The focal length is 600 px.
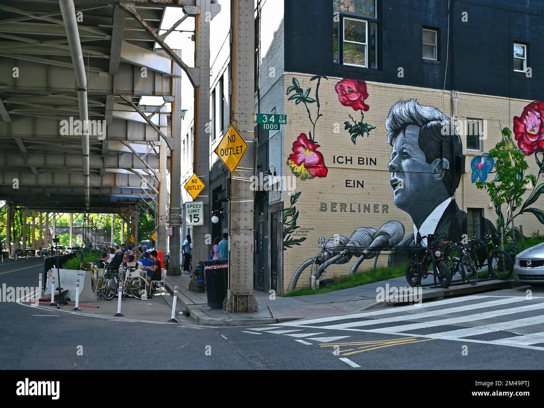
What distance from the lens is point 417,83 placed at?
20.3 metres

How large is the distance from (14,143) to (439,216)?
27.7m

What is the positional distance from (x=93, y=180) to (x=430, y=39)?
117 ft

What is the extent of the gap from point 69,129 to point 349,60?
19013 millimetres

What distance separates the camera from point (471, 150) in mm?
21099

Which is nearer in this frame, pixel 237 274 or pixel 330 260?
pixel 237 274

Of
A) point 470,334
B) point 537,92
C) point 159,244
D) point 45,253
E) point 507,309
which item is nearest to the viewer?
point 470,334

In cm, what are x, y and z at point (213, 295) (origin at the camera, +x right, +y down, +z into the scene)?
(-140, 218, 1432)

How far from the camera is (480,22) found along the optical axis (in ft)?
69.6

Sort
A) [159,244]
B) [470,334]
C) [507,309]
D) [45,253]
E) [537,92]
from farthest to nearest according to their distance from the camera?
1. [45,253]
2. [159,244]
3. [537,92]
4. [507,309]
5. [470,334]

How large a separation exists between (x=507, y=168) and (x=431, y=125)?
4.45 m

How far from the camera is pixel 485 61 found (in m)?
21.3

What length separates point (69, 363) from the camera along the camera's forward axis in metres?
7.92

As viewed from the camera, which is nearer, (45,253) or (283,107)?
(283,107)

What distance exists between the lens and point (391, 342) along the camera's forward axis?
9302mm

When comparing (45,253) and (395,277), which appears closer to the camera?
(395,277)

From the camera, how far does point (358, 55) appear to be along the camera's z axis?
19840mm

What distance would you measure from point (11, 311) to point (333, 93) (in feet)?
37.0

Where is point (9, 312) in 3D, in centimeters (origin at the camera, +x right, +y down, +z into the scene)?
(-601, 249, 1377)

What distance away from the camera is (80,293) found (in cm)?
1695

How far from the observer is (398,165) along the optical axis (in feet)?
65.2

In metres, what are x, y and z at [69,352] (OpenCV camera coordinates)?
(-2.94, 2.16, 8.75)

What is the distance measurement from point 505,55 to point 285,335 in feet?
51.6
